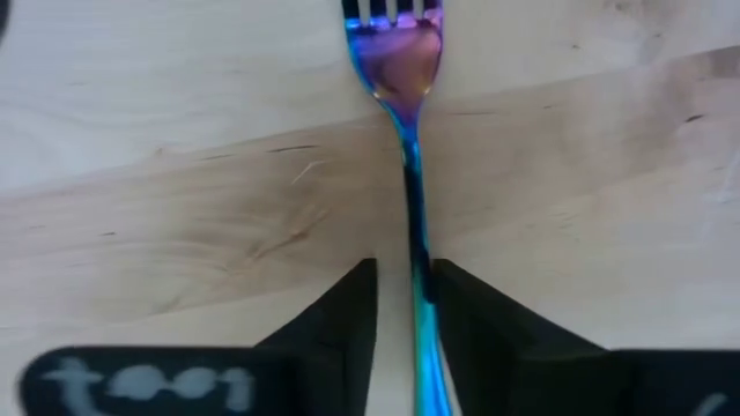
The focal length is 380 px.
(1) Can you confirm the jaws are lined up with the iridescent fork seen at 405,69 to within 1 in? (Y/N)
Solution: N
